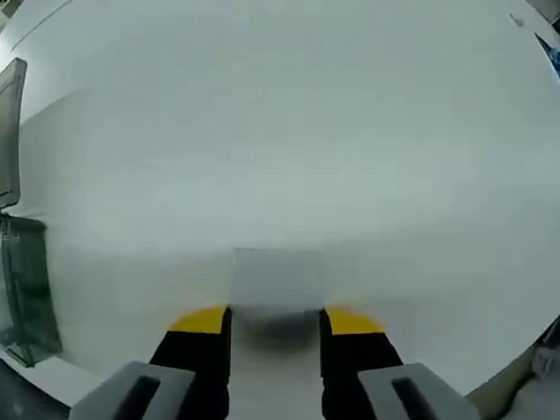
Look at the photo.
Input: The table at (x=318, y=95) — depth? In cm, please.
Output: 13.7 centimeters
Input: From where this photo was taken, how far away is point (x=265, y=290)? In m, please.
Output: 0.124 meters
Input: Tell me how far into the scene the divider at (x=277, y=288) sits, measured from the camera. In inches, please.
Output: 4.9 inches
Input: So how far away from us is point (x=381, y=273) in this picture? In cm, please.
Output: 12.6 centimeters
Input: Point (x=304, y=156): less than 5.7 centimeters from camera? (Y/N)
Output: N
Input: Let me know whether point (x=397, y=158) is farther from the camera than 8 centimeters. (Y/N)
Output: Y
